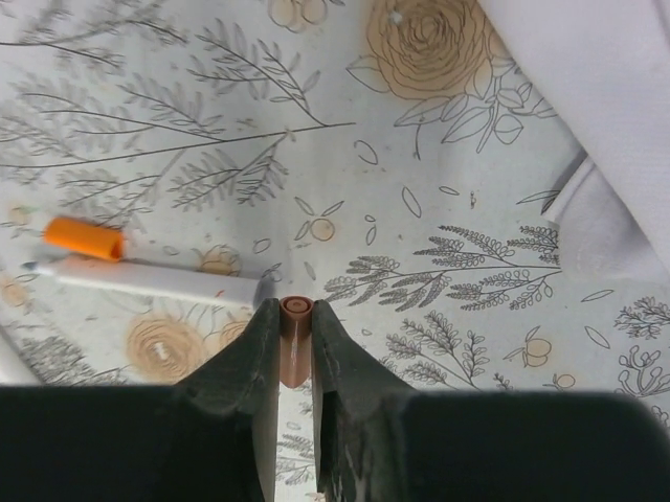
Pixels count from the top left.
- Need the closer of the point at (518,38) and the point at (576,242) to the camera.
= point at (518,38)
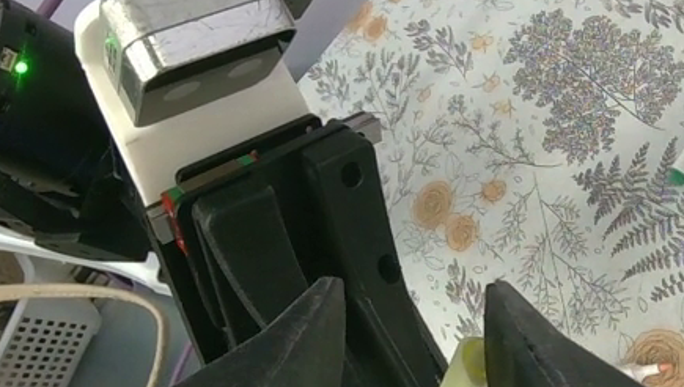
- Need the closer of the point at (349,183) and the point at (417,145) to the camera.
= point at (349,183)
